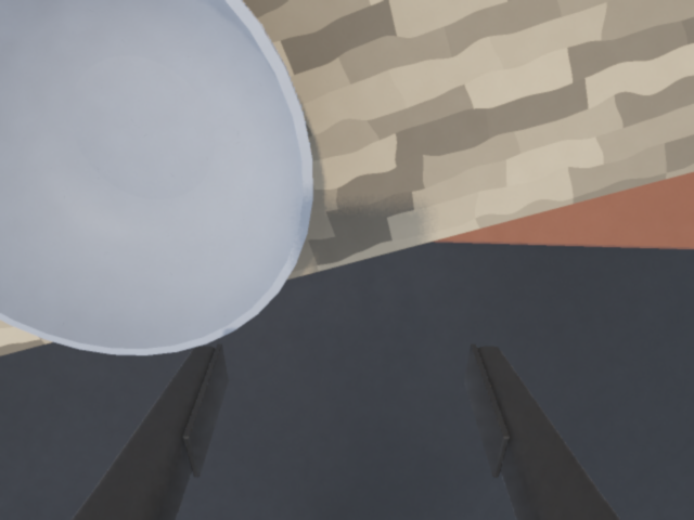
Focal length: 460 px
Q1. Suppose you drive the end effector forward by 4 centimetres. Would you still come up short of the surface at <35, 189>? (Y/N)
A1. Y

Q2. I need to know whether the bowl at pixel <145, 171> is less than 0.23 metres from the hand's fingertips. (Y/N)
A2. Y

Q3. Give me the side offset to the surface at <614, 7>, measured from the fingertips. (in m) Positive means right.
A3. 0.091

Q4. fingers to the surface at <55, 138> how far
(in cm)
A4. 14.5

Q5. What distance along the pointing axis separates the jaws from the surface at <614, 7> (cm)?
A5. 8.0

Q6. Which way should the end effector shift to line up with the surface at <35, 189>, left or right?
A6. left

